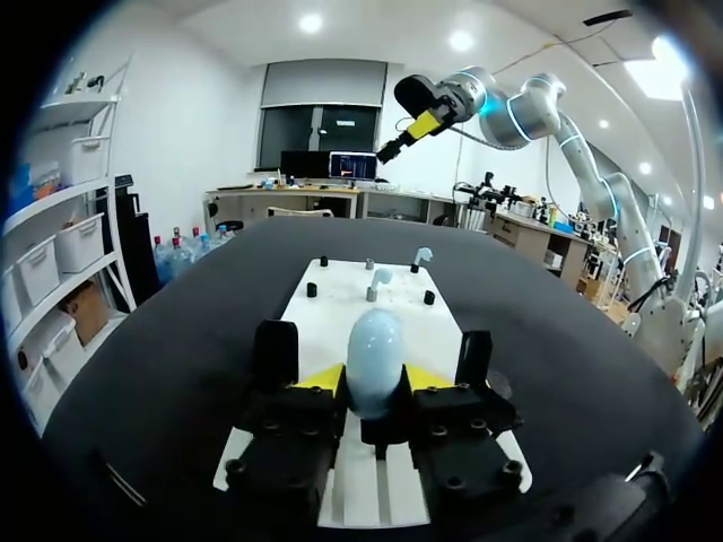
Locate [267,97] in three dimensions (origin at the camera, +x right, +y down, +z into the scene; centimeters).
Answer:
(-136.3, -229.9, 220.0)

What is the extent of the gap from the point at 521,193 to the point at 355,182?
2.21 meters

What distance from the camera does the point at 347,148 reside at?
2644 millimetres

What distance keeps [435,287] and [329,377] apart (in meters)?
0.20

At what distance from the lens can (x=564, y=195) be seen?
8.237 feet

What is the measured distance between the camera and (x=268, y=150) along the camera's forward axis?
8.406 feet

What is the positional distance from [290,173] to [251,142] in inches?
31.81

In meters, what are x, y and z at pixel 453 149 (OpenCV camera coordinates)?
(1.019, -1.597, 2.584)

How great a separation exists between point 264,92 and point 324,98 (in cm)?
84.6

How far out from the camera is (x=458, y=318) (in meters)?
0.23

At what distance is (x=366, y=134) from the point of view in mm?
2580

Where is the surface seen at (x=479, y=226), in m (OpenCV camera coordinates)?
(1.159, -0.538, 2.367)

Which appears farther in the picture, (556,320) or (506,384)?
(556,320)

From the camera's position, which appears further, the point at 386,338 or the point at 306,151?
the point at 306,151

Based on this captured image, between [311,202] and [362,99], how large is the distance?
1456 millimetres

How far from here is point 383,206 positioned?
108.10 inches

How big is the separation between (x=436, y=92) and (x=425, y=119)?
11.0cm

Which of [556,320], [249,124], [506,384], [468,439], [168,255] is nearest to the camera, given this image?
[468,439]

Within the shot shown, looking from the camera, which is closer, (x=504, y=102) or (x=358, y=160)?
(x=504, y=102)

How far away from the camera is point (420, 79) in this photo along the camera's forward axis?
27.5cm

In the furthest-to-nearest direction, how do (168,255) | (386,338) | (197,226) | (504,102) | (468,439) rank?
(197,226) → (168,255) → (504,102) → (386,338) → (468,439)

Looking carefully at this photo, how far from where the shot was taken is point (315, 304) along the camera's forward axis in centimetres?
22.4

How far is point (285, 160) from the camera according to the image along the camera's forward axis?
2.35 metres
